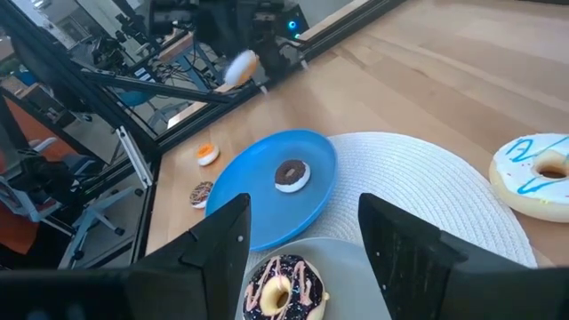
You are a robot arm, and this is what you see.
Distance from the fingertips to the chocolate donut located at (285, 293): 8 inches.
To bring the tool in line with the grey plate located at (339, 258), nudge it right.
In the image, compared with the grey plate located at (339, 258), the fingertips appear higher.
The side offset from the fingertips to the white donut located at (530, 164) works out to 8 inches to the right.
